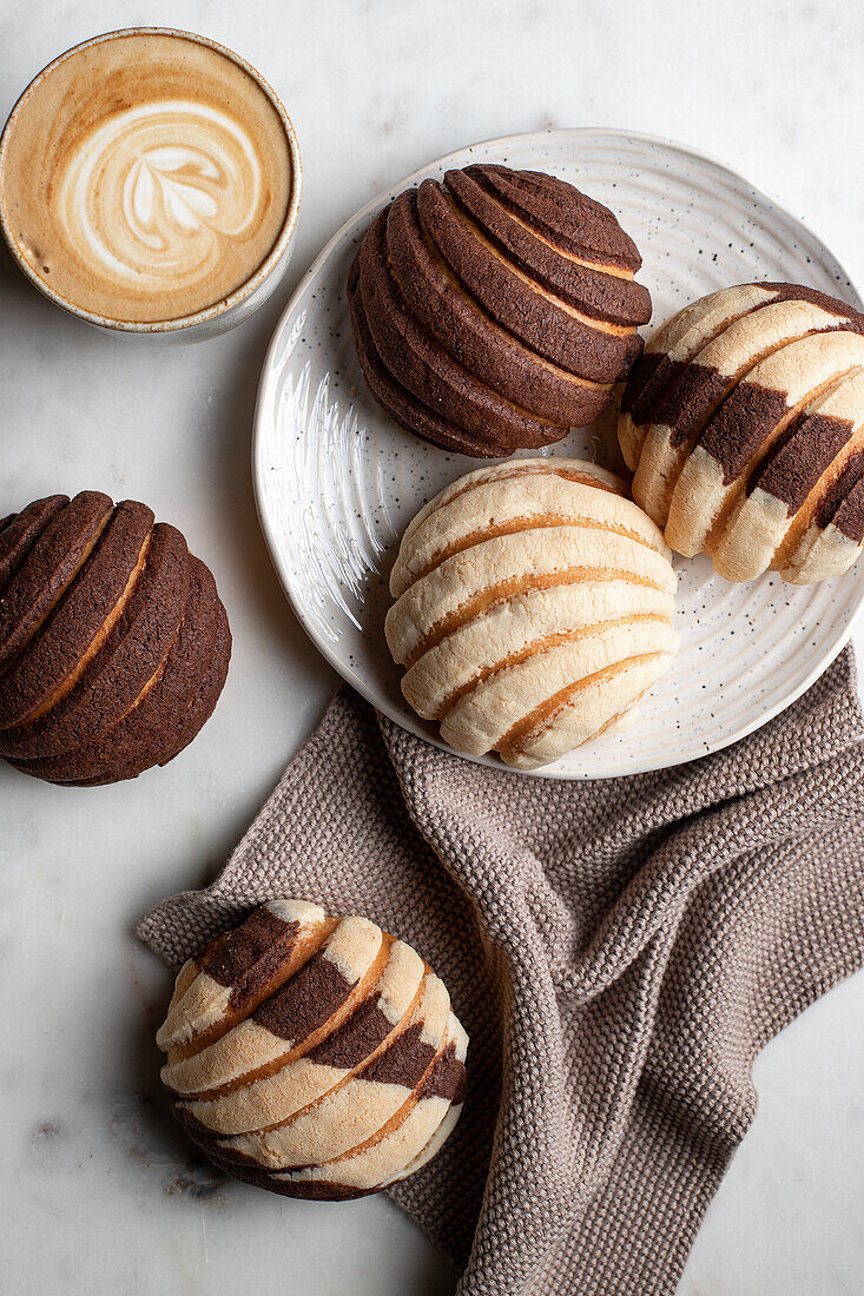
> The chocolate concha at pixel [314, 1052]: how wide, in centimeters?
A grasp on the chocolate concha at pixel [314, 1052] requires a jaw opening of about 9.4 centimeters.
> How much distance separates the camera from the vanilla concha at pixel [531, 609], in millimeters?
The vanilla concha at pixel [531, 609] appears at a camera distance of 423 millimeters.
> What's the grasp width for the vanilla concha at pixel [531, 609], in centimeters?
From the image, the width of the vanilla concha at pixel [531, 609] is estimated at 9.3 centimeters.
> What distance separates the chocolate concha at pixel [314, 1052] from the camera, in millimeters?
The chocolate concha at pixel [314, 1052] appears at a camera distance of 429 millimeters.
